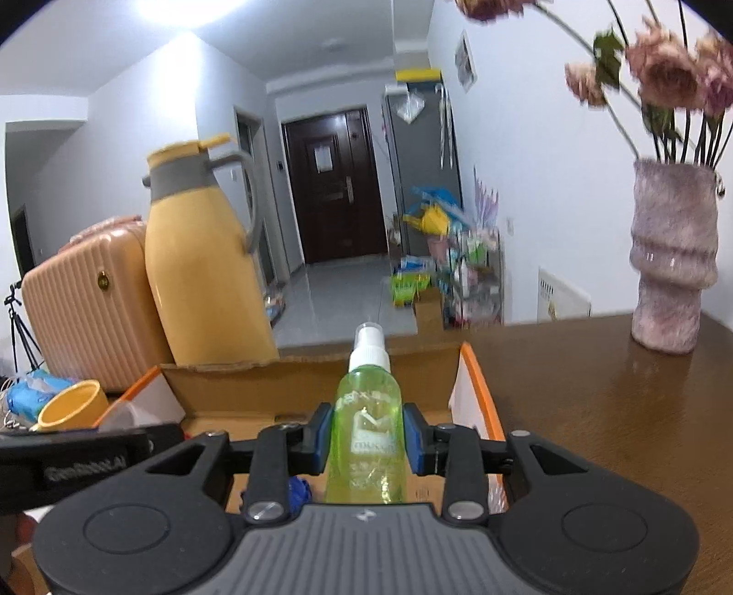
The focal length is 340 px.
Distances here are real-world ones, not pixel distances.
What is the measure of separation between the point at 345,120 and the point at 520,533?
480.7cm

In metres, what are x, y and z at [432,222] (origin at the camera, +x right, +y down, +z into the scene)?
(0.476, -0.799, 2.414)

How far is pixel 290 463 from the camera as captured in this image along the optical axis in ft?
0.297

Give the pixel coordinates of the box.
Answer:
(311, 380)

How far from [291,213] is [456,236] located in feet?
10.151

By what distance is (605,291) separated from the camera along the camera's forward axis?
810mm

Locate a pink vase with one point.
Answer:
(674,274)

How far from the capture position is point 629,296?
0.691m

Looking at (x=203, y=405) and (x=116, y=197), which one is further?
(x=116, y=197)

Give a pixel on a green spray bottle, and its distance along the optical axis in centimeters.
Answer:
(366,412), 12.3 centimeters

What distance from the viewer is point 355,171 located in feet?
13.715

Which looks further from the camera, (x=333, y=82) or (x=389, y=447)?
(x=333, y=82)

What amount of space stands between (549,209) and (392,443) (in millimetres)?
1296

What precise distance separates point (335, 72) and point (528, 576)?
188.60 inches

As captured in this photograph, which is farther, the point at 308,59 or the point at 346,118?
the point at 346,118

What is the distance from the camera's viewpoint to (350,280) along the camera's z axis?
12.546ft

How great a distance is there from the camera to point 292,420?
0.338 metres

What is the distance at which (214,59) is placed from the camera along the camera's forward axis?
220.9cm

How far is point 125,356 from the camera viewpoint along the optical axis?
38.2cm

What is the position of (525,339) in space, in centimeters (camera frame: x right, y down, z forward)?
(21.0, 1.2, 42.3)
